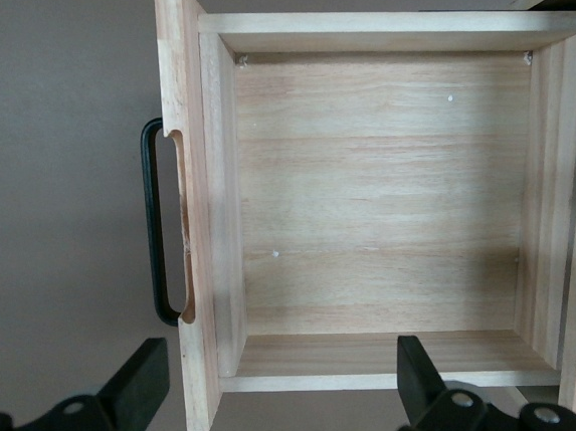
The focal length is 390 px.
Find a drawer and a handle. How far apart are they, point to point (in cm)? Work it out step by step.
Drawer: pixel (376, 195), depth ≈ 35.6 cm
Handle: pixel (155, 224), depth ≈ 30.6 cm
Gap in the image plane ≈ 18.4 cm
Depth gap = 35.6 - 30.6 = 5.0 cm
Total distance = sqrt(gap in the image plane^2 + depth gap^2) = sqrt(18.4^2 + 5.0^2) = 19.1 cm
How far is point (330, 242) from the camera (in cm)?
36.3
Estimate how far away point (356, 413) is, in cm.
62.5
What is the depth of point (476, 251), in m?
0.37
